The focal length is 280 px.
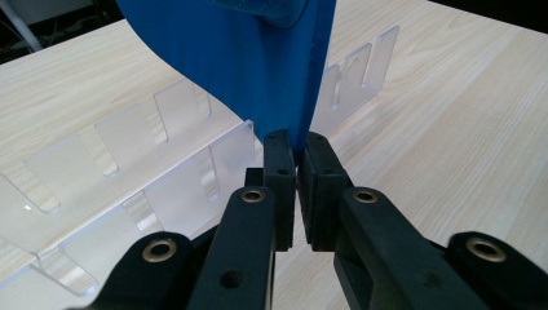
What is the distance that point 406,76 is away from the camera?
0.946 ft

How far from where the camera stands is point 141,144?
0.633 feet

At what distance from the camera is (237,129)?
0.153 meters

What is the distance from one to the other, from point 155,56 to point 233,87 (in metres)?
0.226

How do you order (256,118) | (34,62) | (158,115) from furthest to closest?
(34,62)
(158,115)
(256,118)

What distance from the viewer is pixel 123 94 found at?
286 millimetres

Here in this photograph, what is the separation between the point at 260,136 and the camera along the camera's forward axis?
0.155m

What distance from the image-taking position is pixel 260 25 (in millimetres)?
111

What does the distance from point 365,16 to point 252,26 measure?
31.9cm

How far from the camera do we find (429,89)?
0.275 meters

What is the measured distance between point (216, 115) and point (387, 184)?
5.73 inches

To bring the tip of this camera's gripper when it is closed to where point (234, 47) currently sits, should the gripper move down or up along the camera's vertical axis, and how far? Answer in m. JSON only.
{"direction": "up", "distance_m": 0.054}

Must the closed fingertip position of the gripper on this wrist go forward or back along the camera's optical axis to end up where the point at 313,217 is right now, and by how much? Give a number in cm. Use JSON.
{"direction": "back", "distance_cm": 2.6}

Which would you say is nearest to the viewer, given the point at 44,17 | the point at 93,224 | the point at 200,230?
the point at 93,224

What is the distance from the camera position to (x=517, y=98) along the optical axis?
26.2cm

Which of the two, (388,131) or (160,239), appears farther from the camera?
(388,131)

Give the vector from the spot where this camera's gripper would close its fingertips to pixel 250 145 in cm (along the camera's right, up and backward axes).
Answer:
(-2.4, 0.8, -5.7)

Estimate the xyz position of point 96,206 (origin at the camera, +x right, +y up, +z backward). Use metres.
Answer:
(-0.126, -0.036, -0.197)

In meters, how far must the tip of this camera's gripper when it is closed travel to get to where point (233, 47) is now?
0.066

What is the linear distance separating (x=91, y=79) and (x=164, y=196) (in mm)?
242

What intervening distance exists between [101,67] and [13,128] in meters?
0.105

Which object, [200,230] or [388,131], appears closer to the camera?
[200,230]

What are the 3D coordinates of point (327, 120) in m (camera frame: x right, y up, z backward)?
(0.043, 0.028, -0.228)

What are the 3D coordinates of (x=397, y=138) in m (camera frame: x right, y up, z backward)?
(0.104, 0.014, -0.236)

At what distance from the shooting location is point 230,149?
15.8 centimetres

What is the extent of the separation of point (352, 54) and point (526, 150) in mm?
164

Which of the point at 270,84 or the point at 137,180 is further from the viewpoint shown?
the point at 137,180
